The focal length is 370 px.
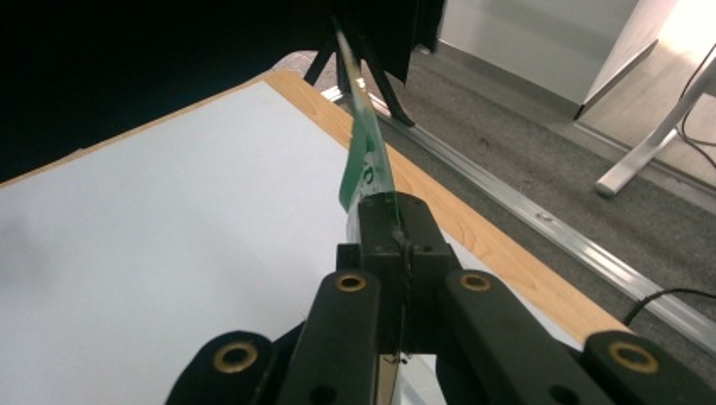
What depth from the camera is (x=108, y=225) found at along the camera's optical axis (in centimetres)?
41.1

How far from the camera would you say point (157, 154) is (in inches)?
19.01

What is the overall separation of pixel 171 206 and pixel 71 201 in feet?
0.403

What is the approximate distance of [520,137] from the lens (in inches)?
56.29

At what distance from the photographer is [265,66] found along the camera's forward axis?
1.444m

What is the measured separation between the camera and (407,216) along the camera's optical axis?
10.2 cm

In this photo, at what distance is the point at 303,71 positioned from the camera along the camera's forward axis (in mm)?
1725

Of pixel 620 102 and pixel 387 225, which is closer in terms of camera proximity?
pixel 387 225

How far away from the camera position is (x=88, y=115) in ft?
3.533

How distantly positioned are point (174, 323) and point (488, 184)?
1139mm

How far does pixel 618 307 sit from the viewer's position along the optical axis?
100.9 centimetres

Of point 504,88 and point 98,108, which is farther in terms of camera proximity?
point 504,88

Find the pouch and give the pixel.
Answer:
(365,152)

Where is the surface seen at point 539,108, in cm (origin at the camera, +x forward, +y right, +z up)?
(153.4, 76.5, 39.2)

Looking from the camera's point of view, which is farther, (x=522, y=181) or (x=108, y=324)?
(x=522, y=181)

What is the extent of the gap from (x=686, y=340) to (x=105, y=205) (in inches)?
51.47

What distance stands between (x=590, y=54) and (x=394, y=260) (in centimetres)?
159.2

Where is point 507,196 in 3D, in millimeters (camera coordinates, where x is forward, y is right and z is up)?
(1242, 509, 19)
